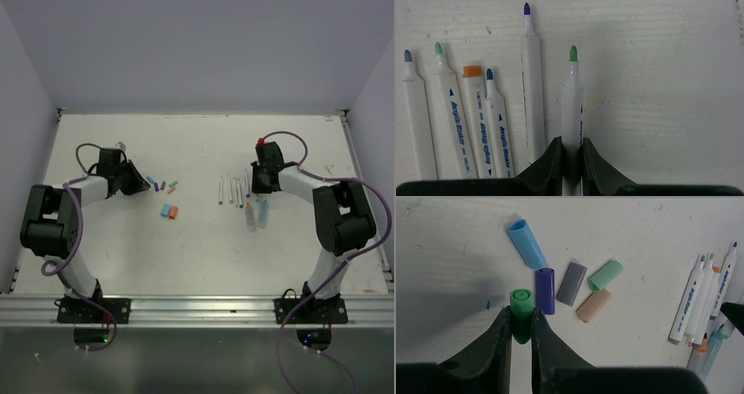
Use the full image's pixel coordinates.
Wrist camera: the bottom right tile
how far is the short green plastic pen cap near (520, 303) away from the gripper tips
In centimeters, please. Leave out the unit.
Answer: 1.8
